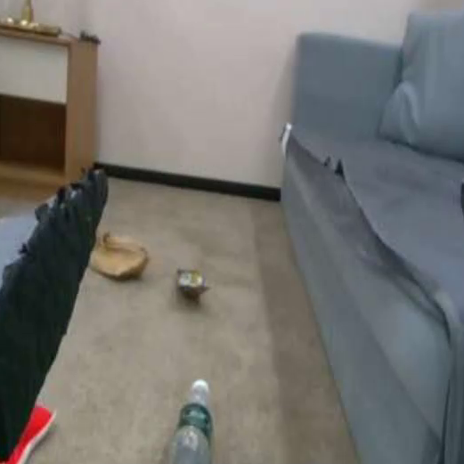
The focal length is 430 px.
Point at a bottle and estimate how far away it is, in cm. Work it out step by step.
Location: (191, 428)
Opposite edges: (177, 423), (213, 426)
Apparent span = √((213 − 177)² + (426 − 423)²) = 36 px
Actual span ≈ 5.8 cm
Depth = focal length × actual span / apparent span = 430 × 5.8 / 36 = 69.3 cm
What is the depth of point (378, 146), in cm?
147.1
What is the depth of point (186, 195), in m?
1.906
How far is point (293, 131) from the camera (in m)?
1.558
